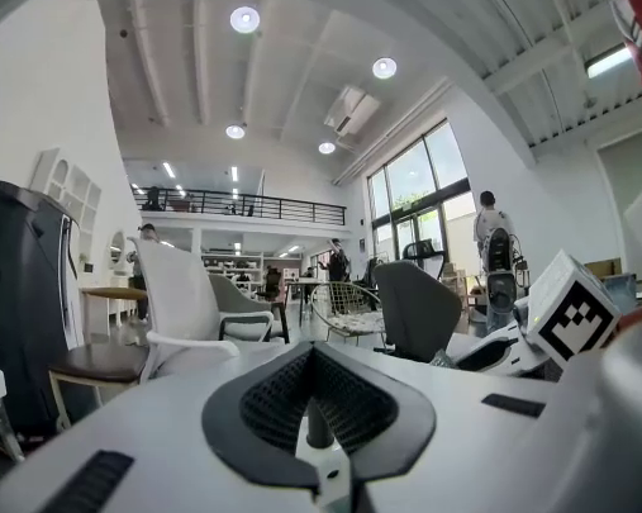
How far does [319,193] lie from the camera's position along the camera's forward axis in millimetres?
6270

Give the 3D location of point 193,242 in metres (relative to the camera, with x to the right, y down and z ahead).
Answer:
(-3.381, -0.351, 4.458)

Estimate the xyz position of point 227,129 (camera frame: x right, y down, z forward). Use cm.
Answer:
(-236.3, -324.2, 399.8)

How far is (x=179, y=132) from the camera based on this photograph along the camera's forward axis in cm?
415.7

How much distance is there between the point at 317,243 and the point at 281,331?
532.5 cm

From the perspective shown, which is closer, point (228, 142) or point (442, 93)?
point (442, 93)

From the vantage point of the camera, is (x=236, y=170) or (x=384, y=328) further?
(x=236, y=170)

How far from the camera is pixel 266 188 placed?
17.984 feet

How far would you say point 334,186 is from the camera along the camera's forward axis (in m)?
6.56

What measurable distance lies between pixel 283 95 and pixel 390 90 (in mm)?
2779

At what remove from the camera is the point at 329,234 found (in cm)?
617.3

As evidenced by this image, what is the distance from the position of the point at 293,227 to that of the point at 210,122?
4.23 m

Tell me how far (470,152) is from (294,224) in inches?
185.44

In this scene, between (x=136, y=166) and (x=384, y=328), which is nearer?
(x=384, y=328)

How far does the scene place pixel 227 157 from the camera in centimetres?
485.8

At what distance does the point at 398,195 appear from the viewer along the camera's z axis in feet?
16.51

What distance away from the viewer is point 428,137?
3974 millimetres

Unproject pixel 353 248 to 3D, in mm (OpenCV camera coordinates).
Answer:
(1106, -250, 6392)

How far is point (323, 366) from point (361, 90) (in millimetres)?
5306

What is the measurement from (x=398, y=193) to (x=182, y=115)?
670.5 centimetres

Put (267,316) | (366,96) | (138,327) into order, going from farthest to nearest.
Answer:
(366,96), (138,327), (267,316)

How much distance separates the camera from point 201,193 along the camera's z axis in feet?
15.65

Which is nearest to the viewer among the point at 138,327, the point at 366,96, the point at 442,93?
the point at 138,327
